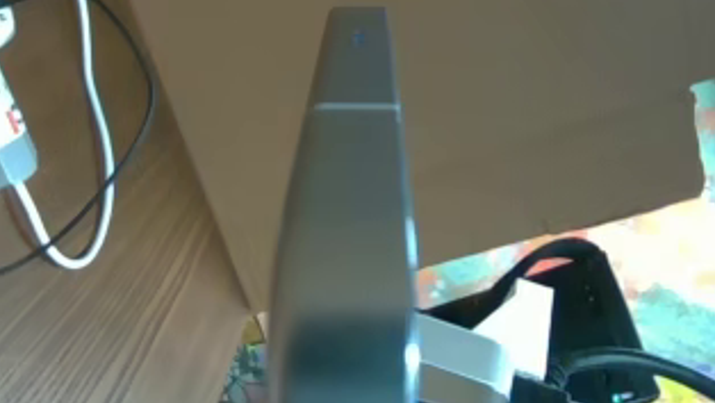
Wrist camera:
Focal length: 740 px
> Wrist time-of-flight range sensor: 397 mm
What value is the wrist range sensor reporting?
The wrist range sensor reports 397 mm.
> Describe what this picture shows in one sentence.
A long grey gripper part reaches into the middle of the view in front of a large brown panel, with white and black cables over a wood-grain surface on the left and a black object on a colourful patterned surface at the lower right.
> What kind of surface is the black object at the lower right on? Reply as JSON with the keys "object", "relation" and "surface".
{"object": "black object", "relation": "on", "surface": "colourful patterned surface"}
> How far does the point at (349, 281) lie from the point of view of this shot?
Approx. 6.0 cm.
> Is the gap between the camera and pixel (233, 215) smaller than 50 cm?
No.
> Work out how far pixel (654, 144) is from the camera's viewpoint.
Approx. 96.7 cm.
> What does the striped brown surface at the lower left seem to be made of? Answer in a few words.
Wood or wood-look laminate
